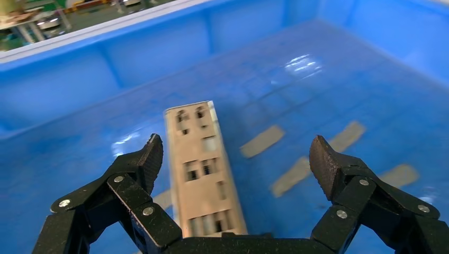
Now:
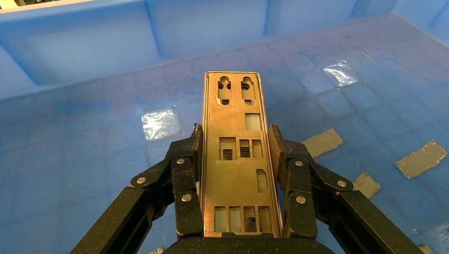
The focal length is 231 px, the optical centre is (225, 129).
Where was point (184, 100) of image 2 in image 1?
[147, 121]
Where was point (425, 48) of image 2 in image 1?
[344, 45]
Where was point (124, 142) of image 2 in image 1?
[98, 167]
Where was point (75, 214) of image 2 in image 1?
hidden
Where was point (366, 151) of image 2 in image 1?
[303, 138]
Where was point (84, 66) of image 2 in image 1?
[51, 107]
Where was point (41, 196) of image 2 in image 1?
[28, 228]
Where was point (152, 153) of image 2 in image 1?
hidden
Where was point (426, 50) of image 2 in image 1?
[345, 46]
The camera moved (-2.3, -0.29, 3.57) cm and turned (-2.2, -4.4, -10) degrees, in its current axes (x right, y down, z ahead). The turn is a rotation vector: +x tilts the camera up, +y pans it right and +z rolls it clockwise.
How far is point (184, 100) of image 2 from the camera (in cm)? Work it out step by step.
Same point in image 1: (147, 121)
Lens distortion: small
Corrected for the turn = (147, 121) rotated by (2.2, 4.4, 10) degrees = (169, 101)
Shift in x = 169 - 184 = -15 px
Pixels from centre = 169 - 225 = -56 px
Depth = (focal length * move right - pixels from centre * move ahead) / shift = (231 * (-2.3) - (-56) * 3.57) / (-15) = (-531.3 - (-199.92)) / (-15) = -331.38 / (-15) = 22.1 cm
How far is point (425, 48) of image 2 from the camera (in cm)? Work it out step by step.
Same point in image 1: (344, 45)
Lens distortion: small
Corrected for the turn = (344, 45) rotated by (2.2, 4.4, 10) degrees = (384, 56)
Shift in x = 384 - 425 = -41 px
Pixels from centre = 384 - 225 = 159 px
Depth = (focal length * move right - pixels from centre * move ahead) / shift = (231 * (-2.3) - 159 * 3.57) / (-41) = (-531.3 - 567.63) / (-41) = -1098.93 / (-41) = 26.8 cm
